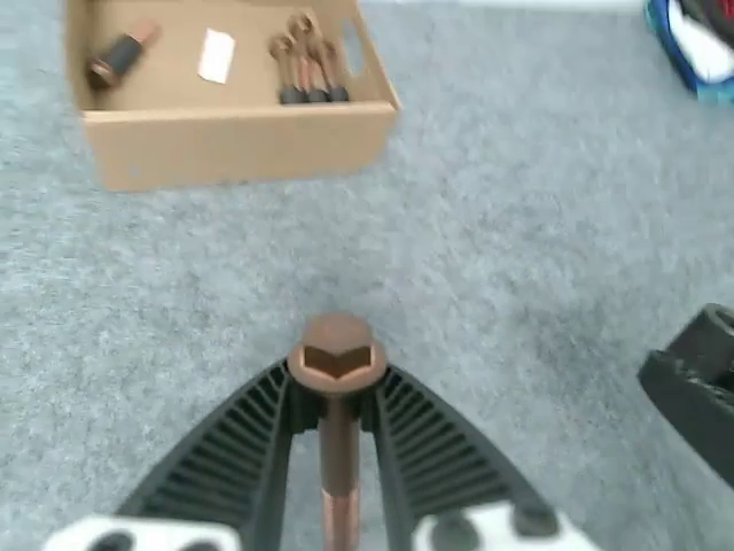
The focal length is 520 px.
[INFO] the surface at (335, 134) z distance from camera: 0.344 m
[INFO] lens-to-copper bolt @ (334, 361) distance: 0.115 m
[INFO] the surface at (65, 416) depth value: 0.273 m
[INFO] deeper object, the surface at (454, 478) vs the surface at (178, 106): The surface at (178, 106)
